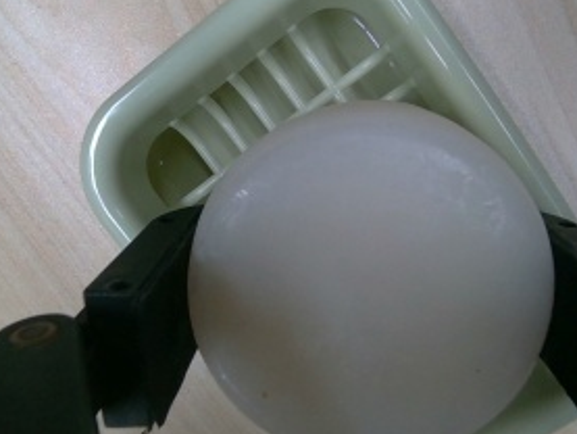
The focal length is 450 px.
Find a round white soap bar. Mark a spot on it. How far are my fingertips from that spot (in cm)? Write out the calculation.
Where the fingertips would meet: at (349, 226), depth ≈ 11.2 cm
Round white soap bar: at (371, 270), depth ≈ 7.2 cm
Forward = object depth - fingertip depth = 7.2 - 11.2 = -4.0 cm
Right of the fingertips ≈ 0.0 cm
Down from the fingertips ≈ 0.5 cm
Straight-line distance = √(forward² + right² + down²) = √((-4.0)² + 0.0² + 0.5²) = 4.0 cm
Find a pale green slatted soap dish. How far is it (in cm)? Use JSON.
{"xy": [332, 34], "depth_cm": 11.5}
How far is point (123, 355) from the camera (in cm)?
6.6
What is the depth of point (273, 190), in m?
0.07
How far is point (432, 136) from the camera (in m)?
0.07
